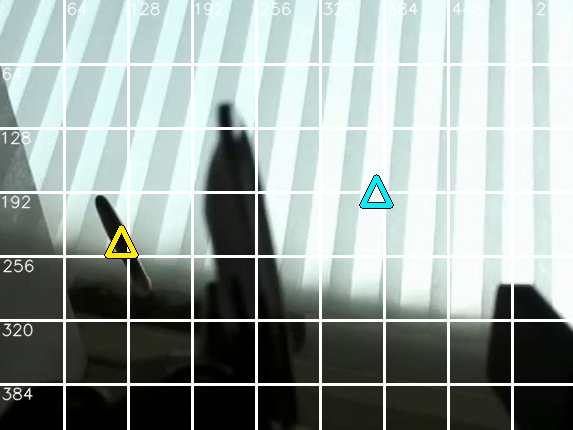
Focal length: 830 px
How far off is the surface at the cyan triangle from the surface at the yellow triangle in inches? 11.1
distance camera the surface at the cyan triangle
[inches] 35.6
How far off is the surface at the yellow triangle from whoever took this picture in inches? 31.3
